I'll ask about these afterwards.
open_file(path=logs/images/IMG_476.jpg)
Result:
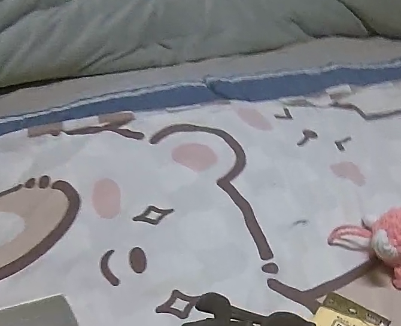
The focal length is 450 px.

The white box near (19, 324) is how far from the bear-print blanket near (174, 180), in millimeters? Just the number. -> 214
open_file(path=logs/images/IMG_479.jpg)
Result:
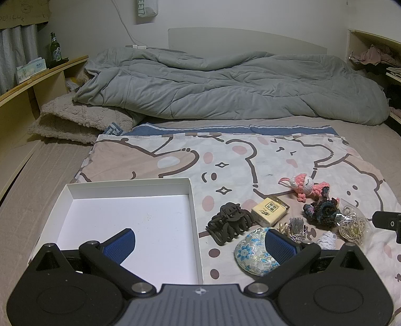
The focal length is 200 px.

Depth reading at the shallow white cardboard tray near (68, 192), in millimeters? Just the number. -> 415
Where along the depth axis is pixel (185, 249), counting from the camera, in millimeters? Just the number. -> 344
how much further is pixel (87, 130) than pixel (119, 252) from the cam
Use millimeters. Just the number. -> 575
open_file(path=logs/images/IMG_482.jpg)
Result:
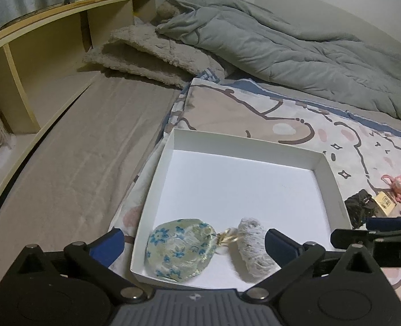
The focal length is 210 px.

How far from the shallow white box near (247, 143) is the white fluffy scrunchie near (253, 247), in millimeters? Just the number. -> 211
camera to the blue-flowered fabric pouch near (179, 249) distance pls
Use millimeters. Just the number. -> 252
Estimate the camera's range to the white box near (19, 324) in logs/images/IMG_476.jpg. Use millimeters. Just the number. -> 273
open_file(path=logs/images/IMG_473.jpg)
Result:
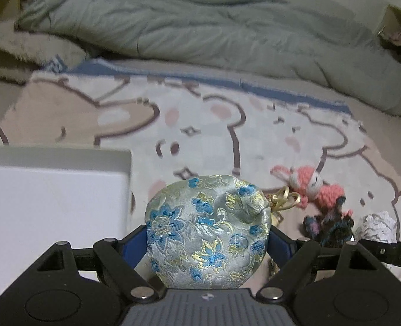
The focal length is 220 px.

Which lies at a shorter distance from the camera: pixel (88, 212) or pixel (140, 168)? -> pixel (88, 212)
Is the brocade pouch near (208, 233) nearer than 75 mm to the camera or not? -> No.
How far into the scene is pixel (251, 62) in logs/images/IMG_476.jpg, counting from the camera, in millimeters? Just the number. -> 706
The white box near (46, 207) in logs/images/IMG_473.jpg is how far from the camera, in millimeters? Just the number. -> 251
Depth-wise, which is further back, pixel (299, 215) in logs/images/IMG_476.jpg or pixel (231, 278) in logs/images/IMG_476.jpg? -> pixel (299, 215) in logs/images/IMG_476.jpg
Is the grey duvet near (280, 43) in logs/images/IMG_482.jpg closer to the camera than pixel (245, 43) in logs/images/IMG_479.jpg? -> Yes.
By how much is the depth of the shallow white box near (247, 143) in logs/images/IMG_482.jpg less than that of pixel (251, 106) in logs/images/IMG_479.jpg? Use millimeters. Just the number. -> 421
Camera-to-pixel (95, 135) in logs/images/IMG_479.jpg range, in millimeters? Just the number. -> 685
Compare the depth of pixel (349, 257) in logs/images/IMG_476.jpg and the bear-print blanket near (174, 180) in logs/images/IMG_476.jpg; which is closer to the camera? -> pixel (349, 257) in logs/images/IMG_476.jpg
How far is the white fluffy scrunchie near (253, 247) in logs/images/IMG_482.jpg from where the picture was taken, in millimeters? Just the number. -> 250
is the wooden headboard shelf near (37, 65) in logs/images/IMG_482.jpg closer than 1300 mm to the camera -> Yes.
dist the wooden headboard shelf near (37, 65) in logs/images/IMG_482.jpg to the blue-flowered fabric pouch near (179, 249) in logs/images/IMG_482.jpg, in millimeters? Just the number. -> 815
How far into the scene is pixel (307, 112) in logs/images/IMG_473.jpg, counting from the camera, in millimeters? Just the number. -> 528
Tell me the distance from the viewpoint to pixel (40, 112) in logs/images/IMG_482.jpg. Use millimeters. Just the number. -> 473
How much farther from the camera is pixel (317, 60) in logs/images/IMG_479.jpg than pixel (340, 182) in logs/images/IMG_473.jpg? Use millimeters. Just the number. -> 599
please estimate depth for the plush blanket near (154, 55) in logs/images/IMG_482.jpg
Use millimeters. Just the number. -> 615
